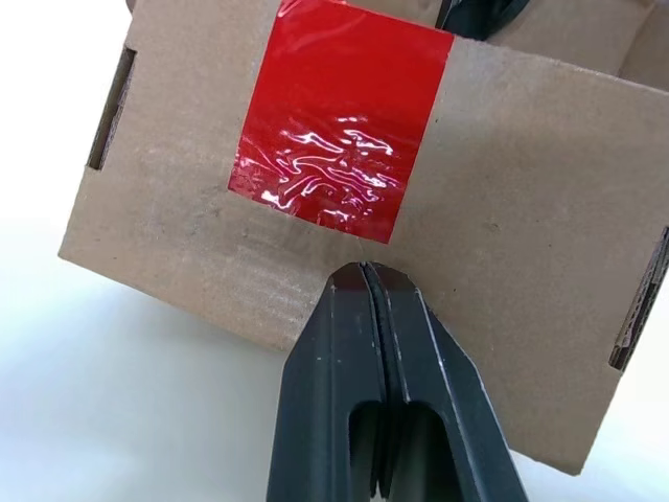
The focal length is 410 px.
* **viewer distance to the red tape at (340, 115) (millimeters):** 99
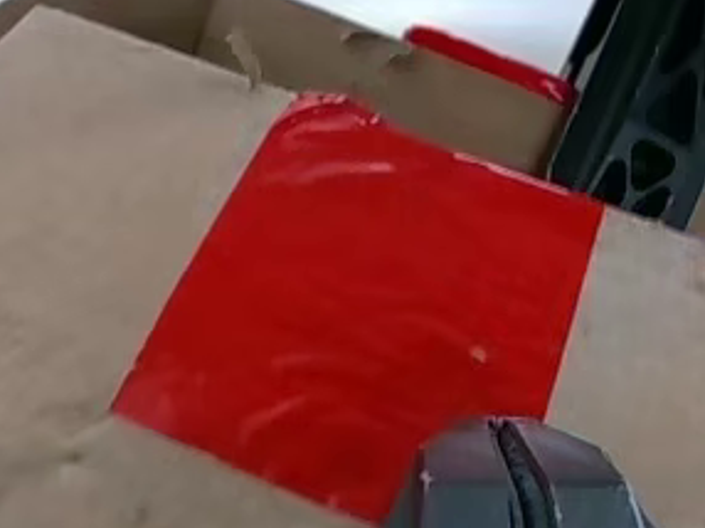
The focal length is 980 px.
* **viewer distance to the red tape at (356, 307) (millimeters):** 115
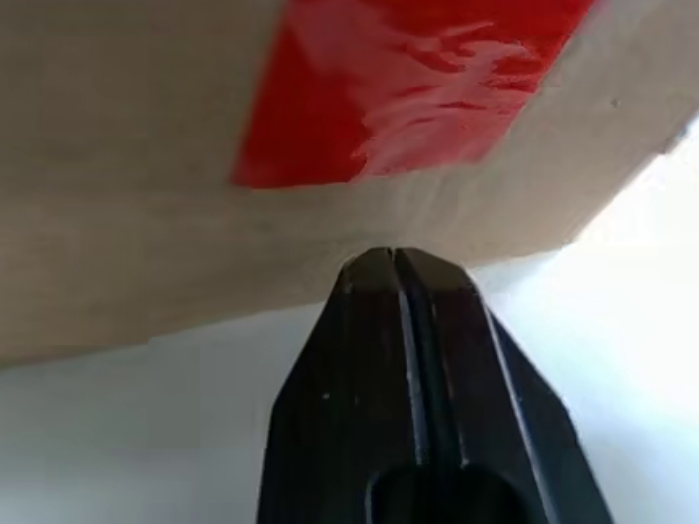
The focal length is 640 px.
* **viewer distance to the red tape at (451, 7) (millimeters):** 63
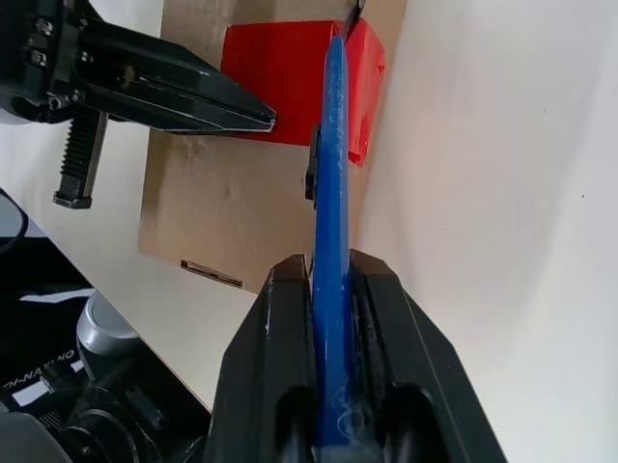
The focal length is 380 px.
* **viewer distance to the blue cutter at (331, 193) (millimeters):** 86
